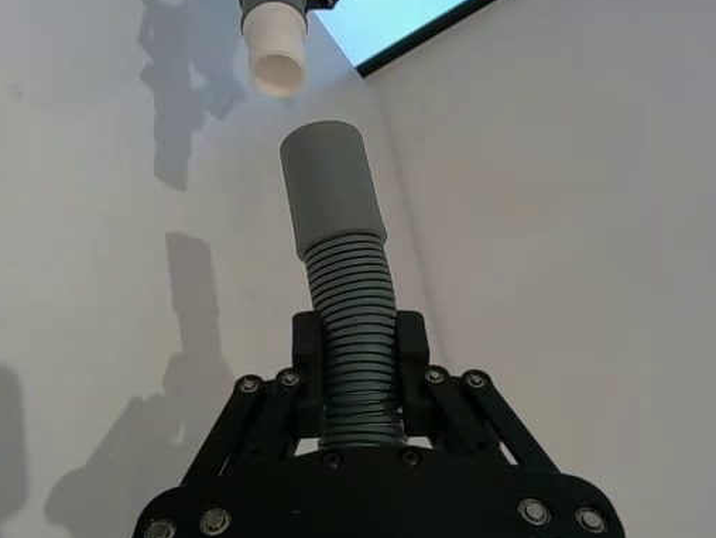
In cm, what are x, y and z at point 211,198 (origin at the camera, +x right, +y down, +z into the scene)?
(-9.5, -4.6, 35.6)

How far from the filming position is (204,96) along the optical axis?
0.40 m

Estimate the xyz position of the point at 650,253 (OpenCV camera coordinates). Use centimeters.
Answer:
(33.0, -1.8, 63.5)

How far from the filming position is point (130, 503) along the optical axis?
19.8 centimetres

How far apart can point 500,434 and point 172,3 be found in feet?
1.33

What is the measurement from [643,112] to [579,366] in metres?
0.34

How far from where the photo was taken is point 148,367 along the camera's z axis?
0.786 ft

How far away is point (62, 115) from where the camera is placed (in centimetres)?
26.4

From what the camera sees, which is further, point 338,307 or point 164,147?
point 164,147

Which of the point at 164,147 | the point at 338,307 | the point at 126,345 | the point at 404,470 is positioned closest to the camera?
the point at 404,470

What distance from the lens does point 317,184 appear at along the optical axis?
0.18 metres

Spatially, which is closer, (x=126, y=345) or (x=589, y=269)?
(x=126, y=345)

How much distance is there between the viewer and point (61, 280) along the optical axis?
0.22 m

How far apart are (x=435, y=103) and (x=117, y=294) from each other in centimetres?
79.5

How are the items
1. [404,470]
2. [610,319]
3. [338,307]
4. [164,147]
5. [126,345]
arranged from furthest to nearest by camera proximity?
1. [610,319]
2. [164,147]
3. [126,345]
4. [338,307]
5. [404,470]

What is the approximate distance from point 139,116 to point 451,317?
0.53 metres

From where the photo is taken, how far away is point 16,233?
8.31 inches

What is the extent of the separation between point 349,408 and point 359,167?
0.255 feet

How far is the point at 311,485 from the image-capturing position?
0.389ft

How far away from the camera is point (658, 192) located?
661 mm

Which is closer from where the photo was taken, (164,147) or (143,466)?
(143,466)

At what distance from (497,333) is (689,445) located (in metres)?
0.23

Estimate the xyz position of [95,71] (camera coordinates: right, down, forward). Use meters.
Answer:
(-0.147, -0.111, 0.301)
